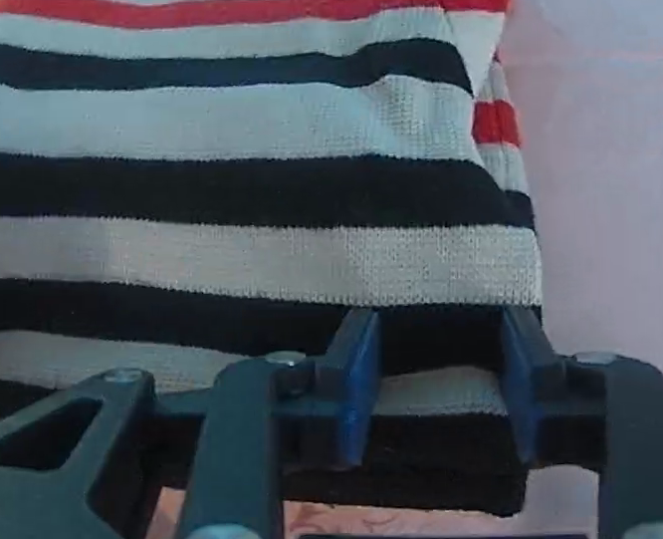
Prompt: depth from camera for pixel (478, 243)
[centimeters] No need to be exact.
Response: It's about 16 cm away.

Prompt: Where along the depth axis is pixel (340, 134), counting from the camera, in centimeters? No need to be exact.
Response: About 18 cm from the camera.

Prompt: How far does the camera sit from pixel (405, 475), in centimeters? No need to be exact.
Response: About 14 cm from the camera.

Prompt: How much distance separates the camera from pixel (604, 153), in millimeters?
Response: I'd estimate 227 mm.

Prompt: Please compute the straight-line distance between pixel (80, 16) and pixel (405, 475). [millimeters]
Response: About 189 mm apart.

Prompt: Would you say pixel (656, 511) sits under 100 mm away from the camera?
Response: Yes.

